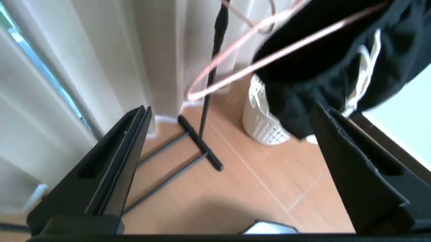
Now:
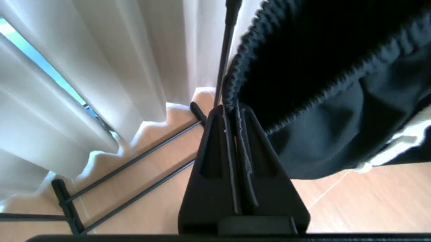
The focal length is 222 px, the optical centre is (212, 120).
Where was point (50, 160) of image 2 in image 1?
[43, 170]
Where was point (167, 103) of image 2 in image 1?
[156, 116]
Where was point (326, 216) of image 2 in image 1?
[307, 214]
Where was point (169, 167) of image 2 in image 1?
[159, 176]
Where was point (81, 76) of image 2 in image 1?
[83, 87]
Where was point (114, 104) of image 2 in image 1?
[108, 115]
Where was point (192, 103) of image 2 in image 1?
[179, 116]
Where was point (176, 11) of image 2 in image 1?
[169, 31]
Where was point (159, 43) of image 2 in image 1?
[152, 59]
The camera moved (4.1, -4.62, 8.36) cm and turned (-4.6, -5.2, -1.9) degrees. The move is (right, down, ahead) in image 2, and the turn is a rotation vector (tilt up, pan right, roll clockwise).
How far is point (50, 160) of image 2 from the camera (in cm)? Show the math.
Match in image 1: (43, 170)
Lens distortion: small
Without the rotation = (43, 170) rotated by (4.6, 5.2, 1.9) degrees = (74, 144)
Shift in x = 74 - 50 = 24 px
Pixels from centre = 74 - 212 = -138 px
Depth = (focal length * move right - pixels from centre * move ahead) / shift = (222 * 4.1 - (-138) * 8.36) / 24 = (910.2 - (-1153.68)) / 24 = 2063.88 / 24 = 86.0 cm
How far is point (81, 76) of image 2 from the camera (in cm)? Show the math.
Match in image 1: (83, 87)
Lens distortion: small
Without the rotation = (83, 87) rotated by (4.6, 5.2, 1.9) degrees = (108, 67)
Shift in x = 108 - 81 = 27 px
Pixels from centre = 108 - 212 = -104 px
Depth = (focal length * move right - pixels from centre * move ahead) / shift = (222 * 4.1 - (-104) * 8.36) / 27 = (910.2 - (-869.44)) / 27 = 1779.64 / 27 = 65.9 cm
